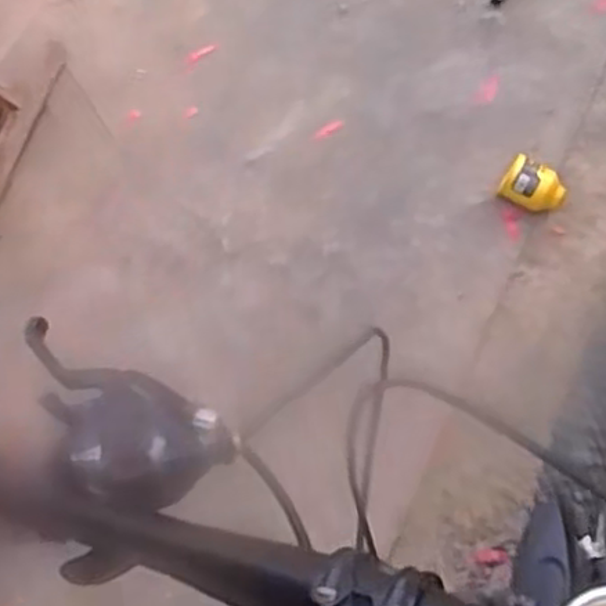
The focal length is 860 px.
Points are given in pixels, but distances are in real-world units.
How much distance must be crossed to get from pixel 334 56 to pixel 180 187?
30.5 centimetres

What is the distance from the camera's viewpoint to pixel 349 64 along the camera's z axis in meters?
1.230

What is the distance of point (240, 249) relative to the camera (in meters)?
1.141

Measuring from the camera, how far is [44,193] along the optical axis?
1143 millimetres

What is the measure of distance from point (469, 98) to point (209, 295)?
0.472m

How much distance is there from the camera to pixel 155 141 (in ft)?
3.829

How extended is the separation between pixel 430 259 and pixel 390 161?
15.2 cm

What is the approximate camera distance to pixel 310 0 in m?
1.249

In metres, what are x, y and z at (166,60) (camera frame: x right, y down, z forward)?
(-0.201, -0.359, 1.230)

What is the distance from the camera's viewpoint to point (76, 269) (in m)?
1.142

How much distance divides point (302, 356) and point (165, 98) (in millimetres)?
413

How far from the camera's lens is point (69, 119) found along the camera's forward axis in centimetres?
116.9

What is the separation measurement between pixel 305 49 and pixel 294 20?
0.050 m

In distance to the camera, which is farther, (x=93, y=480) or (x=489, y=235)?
(x=489, y=235)

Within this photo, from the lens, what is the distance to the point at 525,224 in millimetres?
1174

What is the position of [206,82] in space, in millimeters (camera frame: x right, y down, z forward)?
(-139, -319, 1207)

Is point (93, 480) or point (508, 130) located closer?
point (93, 480)

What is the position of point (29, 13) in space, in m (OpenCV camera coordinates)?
(-0.411, -0.437, 1.251)

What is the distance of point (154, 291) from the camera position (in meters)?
1.139

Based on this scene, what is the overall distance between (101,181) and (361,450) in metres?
0.733
